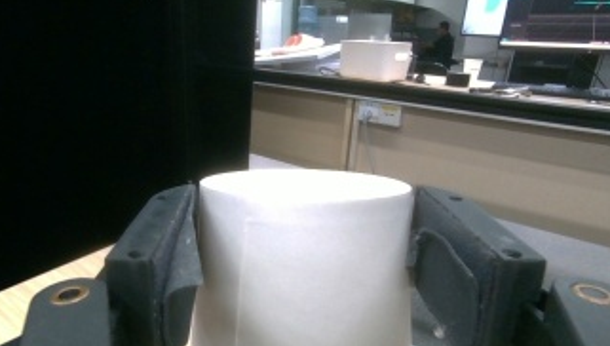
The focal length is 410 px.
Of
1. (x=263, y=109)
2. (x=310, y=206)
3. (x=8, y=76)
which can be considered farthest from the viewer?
(x=263, y=109)

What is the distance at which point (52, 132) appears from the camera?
1163 millimetres

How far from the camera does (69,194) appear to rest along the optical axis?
1249 millimetres

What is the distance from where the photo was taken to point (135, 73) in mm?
1329

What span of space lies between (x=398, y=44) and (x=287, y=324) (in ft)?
5.869

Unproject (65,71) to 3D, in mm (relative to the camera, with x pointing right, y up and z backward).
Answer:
(-701, 298, -1156)

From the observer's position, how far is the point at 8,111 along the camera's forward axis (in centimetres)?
105.7

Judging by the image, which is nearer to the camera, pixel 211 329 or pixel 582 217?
pixel 211 329

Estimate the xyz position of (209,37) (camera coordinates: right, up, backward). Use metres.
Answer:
(-0.316, 0.449, -1.358)

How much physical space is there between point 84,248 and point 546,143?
1554mm

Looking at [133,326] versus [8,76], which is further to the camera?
[8,76]

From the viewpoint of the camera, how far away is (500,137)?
4.737 ft

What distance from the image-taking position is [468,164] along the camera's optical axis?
152.3cm

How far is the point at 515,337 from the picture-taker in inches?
2.94

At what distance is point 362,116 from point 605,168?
785 millimetres

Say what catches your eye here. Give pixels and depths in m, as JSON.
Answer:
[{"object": "top paper cup", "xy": [303, 282], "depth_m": 0.081}]

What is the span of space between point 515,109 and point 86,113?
3.863 ft

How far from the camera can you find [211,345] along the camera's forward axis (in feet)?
0.286
